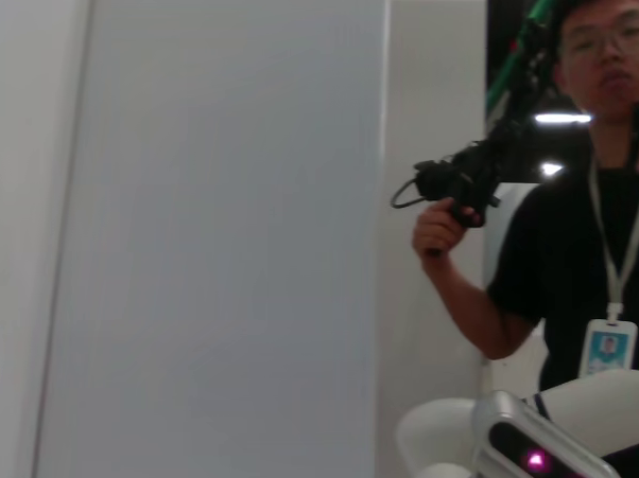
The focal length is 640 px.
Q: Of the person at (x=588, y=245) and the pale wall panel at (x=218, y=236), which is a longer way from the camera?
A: person
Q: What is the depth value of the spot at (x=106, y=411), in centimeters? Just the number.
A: 70.0
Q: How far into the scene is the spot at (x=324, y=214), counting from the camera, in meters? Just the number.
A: 0.713
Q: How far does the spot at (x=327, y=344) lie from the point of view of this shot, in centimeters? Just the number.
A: 70.3
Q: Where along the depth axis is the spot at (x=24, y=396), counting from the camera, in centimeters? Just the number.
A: 68.3
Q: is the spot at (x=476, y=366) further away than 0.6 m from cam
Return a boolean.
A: True
